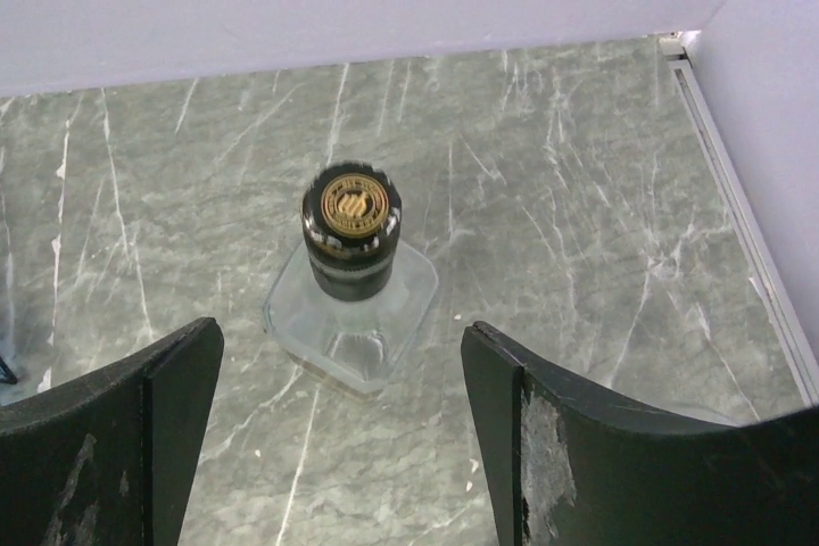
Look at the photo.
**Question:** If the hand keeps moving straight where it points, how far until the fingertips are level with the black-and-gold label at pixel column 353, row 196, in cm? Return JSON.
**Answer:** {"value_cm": 2.1}

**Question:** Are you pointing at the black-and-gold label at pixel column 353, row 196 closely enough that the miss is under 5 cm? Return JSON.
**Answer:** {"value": true}

